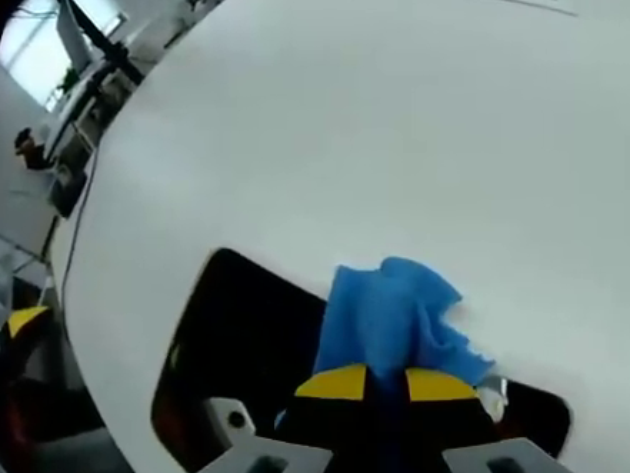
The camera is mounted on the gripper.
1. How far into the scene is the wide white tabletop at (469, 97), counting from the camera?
Around 0.168 m
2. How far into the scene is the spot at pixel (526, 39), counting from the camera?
Around 0.167 m
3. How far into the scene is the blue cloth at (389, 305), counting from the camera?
Around 0.107 m
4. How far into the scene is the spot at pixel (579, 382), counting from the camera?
Around 0.086 m
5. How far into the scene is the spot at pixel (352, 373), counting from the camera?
Around 0.097 m
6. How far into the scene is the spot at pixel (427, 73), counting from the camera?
Around 0.191 m
